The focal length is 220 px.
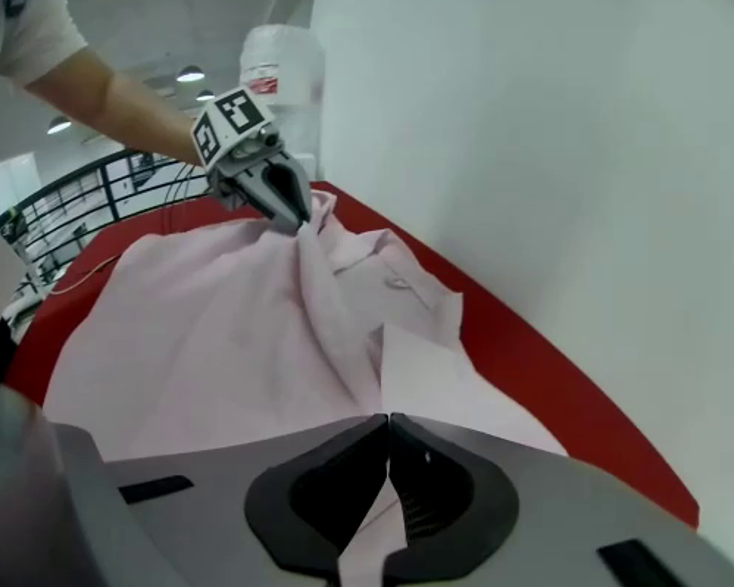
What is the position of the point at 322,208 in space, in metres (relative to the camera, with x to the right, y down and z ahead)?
(-0.081, -0.155, 0.391)

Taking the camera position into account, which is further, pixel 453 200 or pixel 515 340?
pixel 453 200

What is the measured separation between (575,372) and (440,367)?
7.55 inches

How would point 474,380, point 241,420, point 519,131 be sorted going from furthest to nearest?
point 519,131, point 474,380, point 241,420

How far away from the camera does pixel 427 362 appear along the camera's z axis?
0.638 ft

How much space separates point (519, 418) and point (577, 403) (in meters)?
0.10

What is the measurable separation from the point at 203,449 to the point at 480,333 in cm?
28.8

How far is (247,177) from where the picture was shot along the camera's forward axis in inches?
9.89

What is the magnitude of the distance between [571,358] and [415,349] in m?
0.22

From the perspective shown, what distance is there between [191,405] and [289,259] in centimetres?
19.9

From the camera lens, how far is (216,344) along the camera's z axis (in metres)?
0.19

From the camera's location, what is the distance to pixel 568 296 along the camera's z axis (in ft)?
0.69

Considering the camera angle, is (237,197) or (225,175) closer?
(225,175)

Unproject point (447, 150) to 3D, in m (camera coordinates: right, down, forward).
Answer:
(0.129, -0.239, 0.321)

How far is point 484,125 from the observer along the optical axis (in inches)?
9.92

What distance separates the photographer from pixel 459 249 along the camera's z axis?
352 mm

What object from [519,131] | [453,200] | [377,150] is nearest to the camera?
[519,131]

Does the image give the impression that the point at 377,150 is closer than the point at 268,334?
No

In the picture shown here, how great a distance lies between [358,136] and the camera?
1.764 feet

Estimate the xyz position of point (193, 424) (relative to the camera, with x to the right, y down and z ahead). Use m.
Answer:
(-0.124, 0.089, 0.121)

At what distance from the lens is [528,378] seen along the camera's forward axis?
19.5 centimetres

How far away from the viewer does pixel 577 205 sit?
0.592 ft

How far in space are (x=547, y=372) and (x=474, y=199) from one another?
264 millimetres
